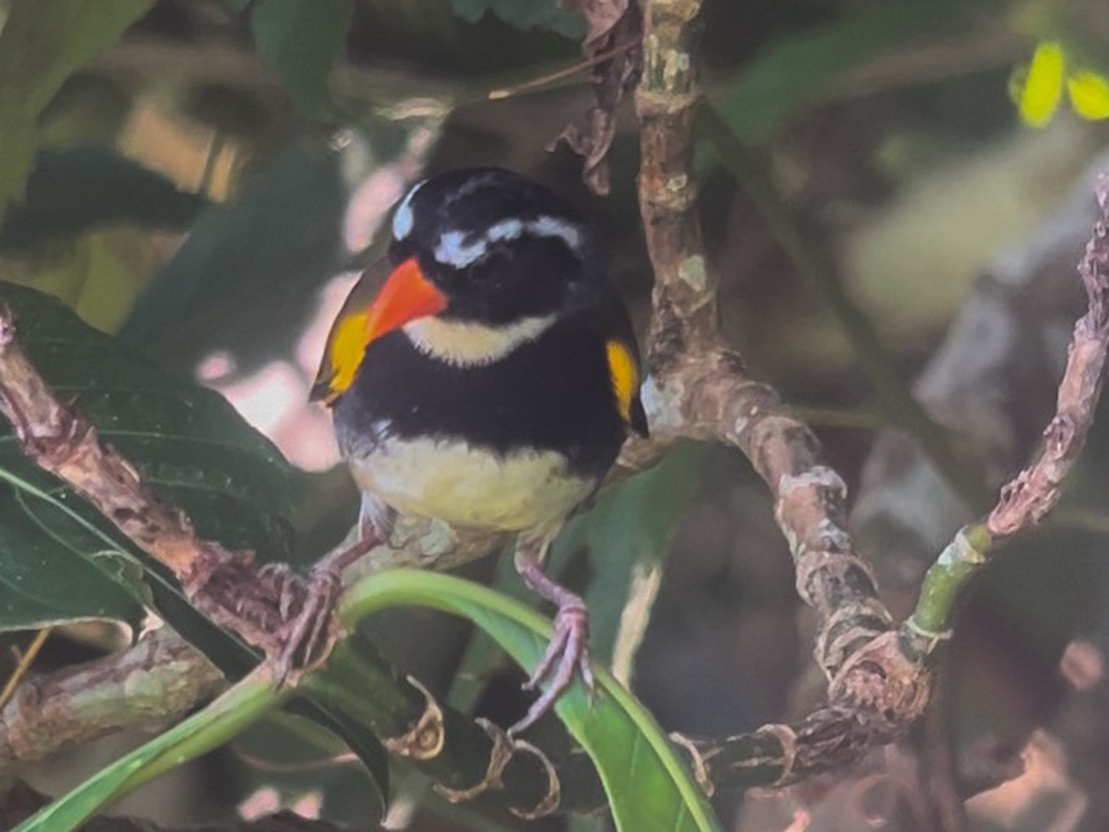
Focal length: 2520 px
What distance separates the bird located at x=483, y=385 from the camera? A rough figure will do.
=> 19 inches.
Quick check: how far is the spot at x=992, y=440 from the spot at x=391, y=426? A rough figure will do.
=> 7 inches.
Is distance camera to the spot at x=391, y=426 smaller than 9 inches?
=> No.
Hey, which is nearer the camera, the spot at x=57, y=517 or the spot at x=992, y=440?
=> The spot at x=57, y=517.
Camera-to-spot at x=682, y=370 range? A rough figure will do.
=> 18 inches.
